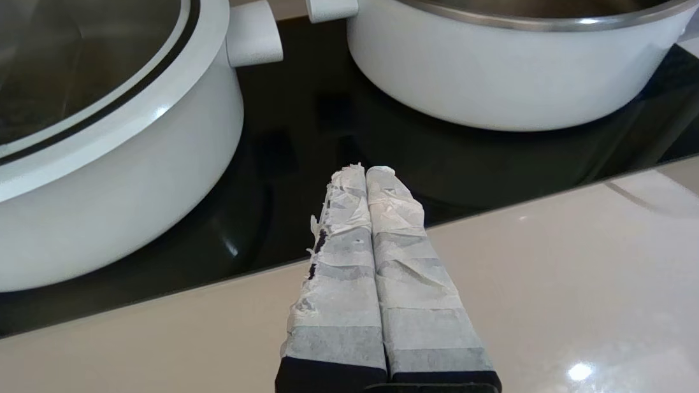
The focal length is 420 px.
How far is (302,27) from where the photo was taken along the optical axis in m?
0.512

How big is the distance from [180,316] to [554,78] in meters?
0.334

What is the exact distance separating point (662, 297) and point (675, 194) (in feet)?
0.343

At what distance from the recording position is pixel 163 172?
267 mm

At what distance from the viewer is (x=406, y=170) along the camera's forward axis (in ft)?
1.192

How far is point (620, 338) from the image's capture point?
0.889 ft

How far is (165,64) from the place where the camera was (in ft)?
0.862

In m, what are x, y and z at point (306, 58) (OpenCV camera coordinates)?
(-0.049, -0.156, 0.471)

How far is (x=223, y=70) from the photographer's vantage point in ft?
1.019

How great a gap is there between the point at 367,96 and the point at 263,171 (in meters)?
0.139

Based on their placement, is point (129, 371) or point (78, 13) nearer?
point (129, 371)

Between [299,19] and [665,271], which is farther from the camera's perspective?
[299,19]

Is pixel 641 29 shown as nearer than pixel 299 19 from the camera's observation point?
Yes

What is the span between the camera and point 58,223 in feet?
0.792

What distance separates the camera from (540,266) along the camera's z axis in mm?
304

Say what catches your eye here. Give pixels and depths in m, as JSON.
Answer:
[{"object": "pot", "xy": [515, 79], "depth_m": 0.338}]

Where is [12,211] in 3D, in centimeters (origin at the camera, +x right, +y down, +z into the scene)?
(-18.8, 0.8, 22.0)

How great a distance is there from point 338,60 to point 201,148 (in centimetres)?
22.9
